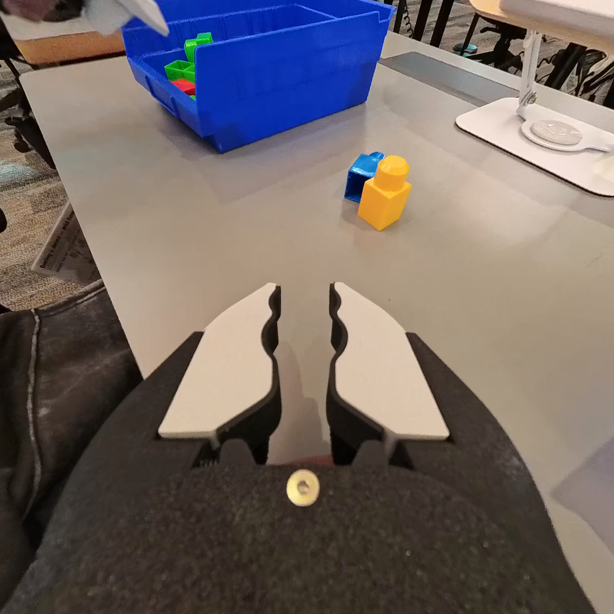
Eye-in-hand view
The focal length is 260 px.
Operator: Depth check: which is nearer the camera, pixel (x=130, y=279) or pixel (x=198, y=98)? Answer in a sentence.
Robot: When pixel (x=130, y=279) and pixel (x=198, y=98) are compared by distance to the camera, the closer is pixel (x=130, y=279).
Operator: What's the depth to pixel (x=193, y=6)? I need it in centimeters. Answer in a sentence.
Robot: The camera is separated from pixel (x=193, y=6) by 36.4 cm.
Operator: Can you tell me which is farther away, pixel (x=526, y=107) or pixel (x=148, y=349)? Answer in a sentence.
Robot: When pixel (x=526, y=107) and pixel (x=148, y=349) are compared by camera distance, the farther is pixel (x=526, y=107).
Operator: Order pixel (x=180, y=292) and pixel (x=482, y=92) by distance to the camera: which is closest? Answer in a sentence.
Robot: Of pixel (x=180, y=292) and pixel (x=482, y=92), the one in front from the camera's view is pixel (x=180, y=292).
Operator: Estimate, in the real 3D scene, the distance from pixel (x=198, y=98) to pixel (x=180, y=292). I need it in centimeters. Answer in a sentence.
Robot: Pixel (x=198, y=98) and pixel (x=180, y=292) are 20.8 cm apart.
